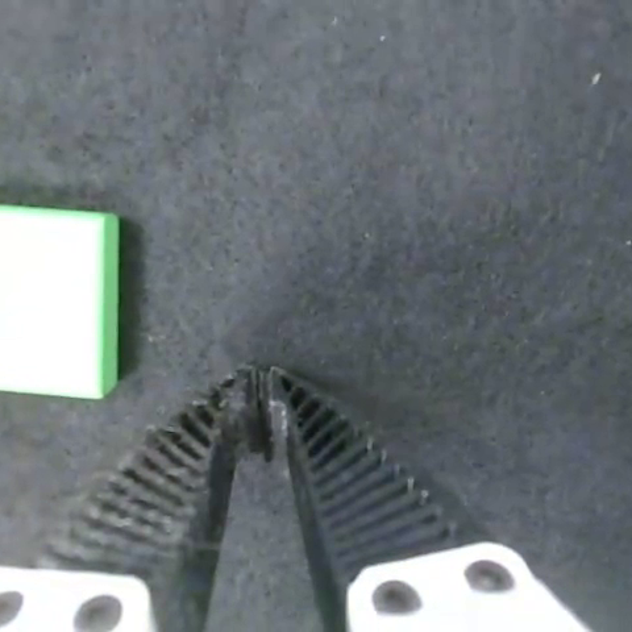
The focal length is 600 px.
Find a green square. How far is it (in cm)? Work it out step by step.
Position in the image: (19, 300)
Edge pixels: (15, 391), (18, 206)
Apparent size = sqrt((18 - 15)^2 + (391 - 206)^2) = 185 px
Actual size ≈ 3.6 cm
Distance = focal length * actual size / apparent size = 600 * 3.6 / 185 = 11.7 cm
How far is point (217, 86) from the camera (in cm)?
11.4
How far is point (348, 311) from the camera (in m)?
0.120
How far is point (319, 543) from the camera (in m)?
0.086
